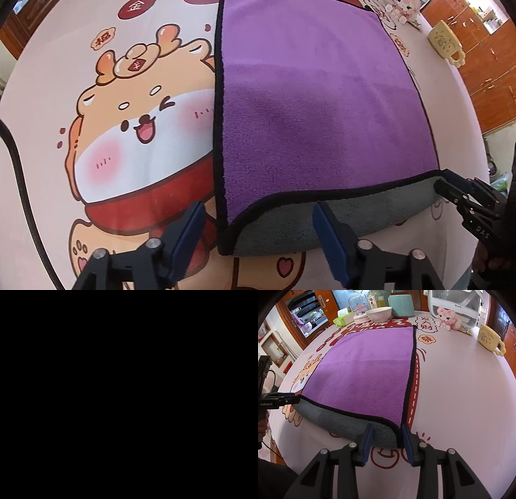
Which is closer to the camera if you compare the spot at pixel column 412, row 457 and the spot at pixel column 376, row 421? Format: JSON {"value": "spot at pixel column 412, row 457"}
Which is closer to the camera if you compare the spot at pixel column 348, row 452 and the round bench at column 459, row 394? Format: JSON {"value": "spot at pixel column 348, row 452"}
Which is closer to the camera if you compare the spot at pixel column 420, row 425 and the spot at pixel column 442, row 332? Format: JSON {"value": "spot at pixel column 420, row 425"}
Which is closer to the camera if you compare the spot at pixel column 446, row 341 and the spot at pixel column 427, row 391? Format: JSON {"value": "spot at pixel column 427, row 391"}
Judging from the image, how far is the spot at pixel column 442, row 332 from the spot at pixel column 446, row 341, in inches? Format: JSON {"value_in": 2.7}
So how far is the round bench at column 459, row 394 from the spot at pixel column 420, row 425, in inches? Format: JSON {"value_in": 3.6}
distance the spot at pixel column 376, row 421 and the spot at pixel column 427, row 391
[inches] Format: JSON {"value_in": 3.7}
